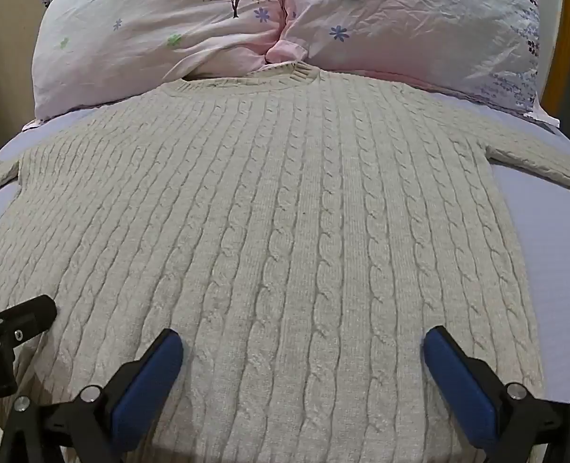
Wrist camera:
Prompt: Estimate the camera's range to the point at 387,183. Report lengths in millimeters. No need to be exact.
Response: 185

Prompt: Taking depth into account, what's the distance between the point at 387,183 and the point at 371,268 in millimeters? No need to be exact.
Response: 73

Prompt: Which is the more distant of the point at 115,177 and the point at 169,326?
Response: point at 115,177

